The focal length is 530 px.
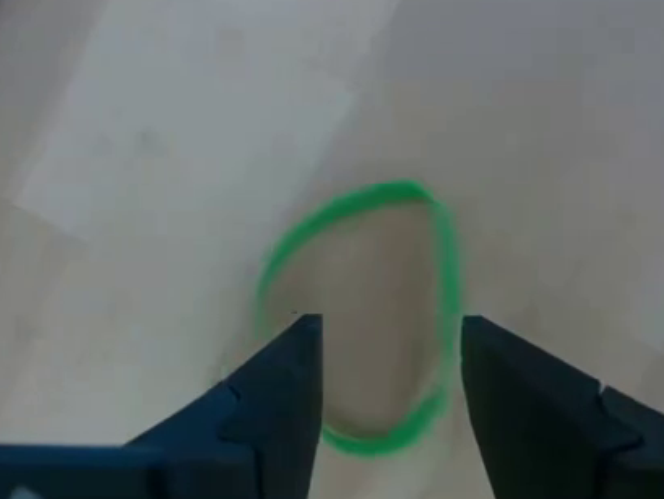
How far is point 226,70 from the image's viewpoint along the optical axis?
128 mm

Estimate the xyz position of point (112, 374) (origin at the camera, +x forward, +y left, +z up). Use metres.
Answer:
(0.135, 0.057, -0.032)

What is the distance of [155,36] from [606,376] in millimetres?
136

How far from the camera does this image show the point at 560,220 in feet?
0.401

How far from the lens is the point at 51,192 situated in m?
0.134

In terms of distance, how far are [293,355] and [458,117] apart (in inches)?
2.81

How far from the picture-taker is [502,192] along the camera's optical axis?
0.123 metres

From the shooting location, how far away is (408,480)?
128 millimetres

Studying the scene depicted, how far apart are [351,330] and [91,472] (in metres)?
0.096

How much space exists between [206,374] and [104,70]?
0.265 feet

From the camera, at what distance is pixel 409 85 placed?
124 mm

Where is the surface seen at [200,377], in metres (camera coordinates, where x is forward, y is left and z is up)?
(0.132, 0.033, -0.032)

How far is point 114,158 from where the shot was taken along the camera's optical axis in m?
0.132

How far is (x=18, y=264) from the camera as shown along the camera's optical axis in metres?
0.136
